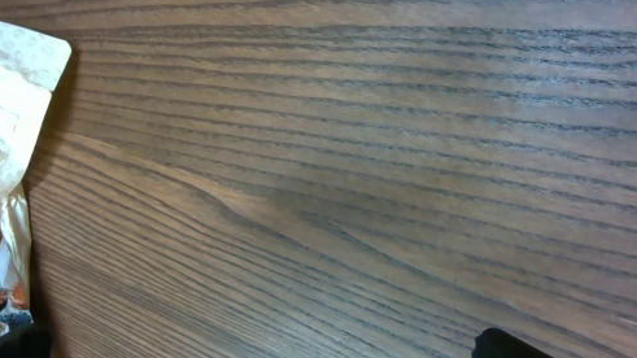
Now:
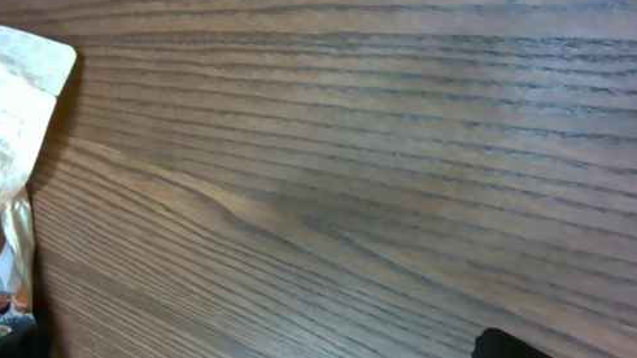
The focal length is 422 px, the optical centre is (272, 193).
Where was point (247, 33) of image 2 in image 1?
[243, 26]
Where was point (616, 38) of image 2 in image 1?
[614, 29]
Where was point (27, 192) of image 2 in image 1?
[24, 188]
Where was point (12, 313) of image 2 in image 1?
[9, 309]
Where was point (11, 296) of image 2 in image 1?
[7, 292]
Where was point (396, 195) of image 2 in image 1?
[393, 189]
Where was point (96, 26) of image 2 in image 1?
[91, 20]
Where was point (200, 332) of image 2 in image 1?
[197, 328]
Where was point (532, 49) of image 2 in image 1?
[530, 41]
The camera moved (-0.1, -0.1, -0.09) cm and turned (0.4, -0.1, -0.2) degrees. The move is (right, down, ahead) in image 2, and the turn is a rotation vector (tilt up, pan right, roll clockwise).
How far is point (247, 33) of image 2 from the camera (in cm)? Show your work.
In image 1: (243, 26)
Lens distortion: small
Corrected for the turn = (243, 26) rotated by (-0.4, 0.1, 0.2) degrees = (244, 29)
Shift in y = 29 − 33 = -4 px, too small to triangulate
Depth by eye ≈ 18.6 cm
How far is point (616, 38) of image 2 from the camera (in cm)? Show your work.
In image 1: (614, 29)
Lens distortion: small
Corrected for the turn = (614, 29) rotated by (-0.4, 0.1, 0.2) degrees = (615, 33)
Shift in y = 33 − 38 = -5 px, too small to triangulate
Depth by eye ≈ 13.8 cm
